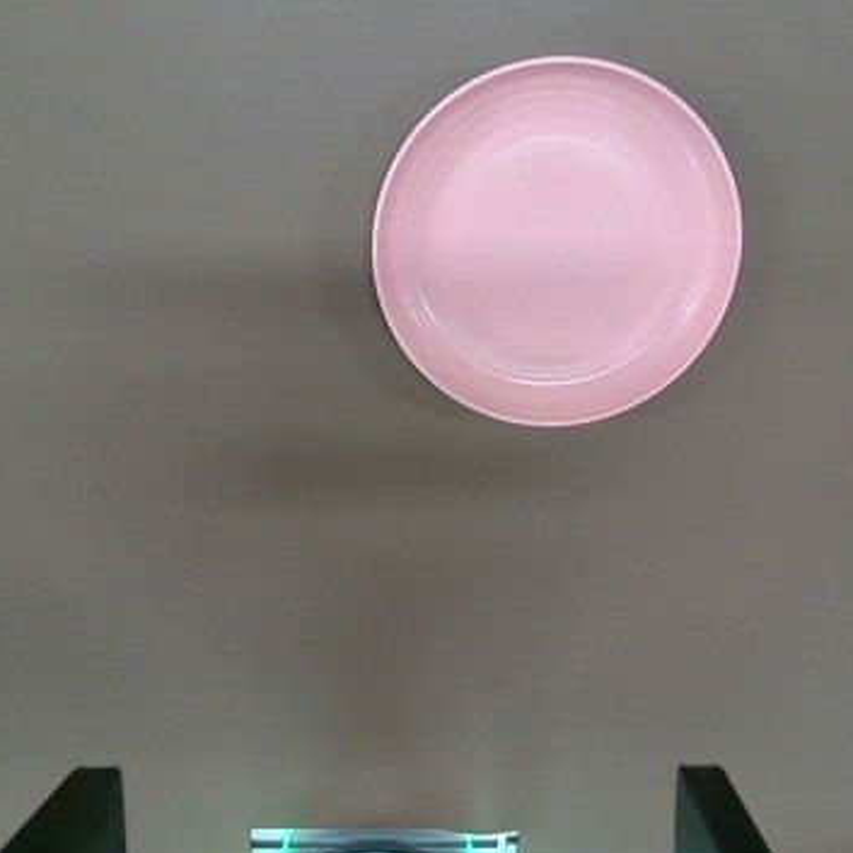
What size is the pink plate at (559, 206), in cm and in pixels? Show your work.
Real size ≈ 19.6 cm
Edge pixels: (556, 59), (556, 424)
Size in the image = 424 - 59 = 365 px
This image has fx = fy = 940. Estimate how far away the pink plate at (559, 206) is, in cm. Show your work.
Distance from the camera = focal length × real size / size in the image = 940 × 19.6 / 365 = 50.5 cm
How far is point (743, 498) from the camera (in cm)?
58.9
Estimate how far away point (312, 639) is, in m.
0.611
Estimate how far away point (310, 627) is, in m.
0.607
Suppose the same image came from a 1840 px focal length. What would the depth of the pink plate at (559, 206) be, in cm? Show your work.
Distance from the camera = focal length × real size / size in the image = 1840 × 19.6 / 365 = 98.8 cm
